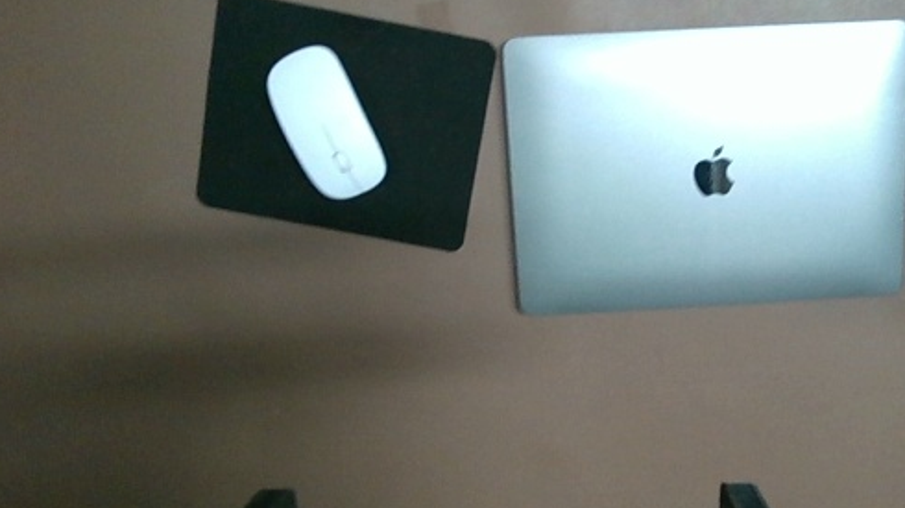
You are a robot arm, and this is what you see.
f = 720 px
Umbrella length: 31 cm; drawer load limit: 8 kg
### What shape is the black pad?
Rectangular with rounded corners

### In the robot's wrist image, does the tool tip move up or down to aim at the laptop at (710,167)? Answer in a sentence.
In the wrist camera frame, the gripper points at the laptop at (710,167) by going up.

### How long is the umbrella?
31 cm

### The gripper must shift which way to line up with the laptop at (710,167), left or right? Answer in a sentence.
In the photo, the laptop at (710,167) is found to the right of the gripper.

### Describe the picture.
A white computer mouse on a black mouse pad sits beside a closed silver laptop on a brownish surface, with two dark gripper tips at the bottom edge.

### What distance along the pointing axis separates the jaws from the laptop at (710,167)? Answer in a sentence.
Only counting the approach direction, the laptop at (710,167) is forward of the fingertip plane by 0.388 m.

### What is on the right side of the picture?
It is a closed silver laptop.

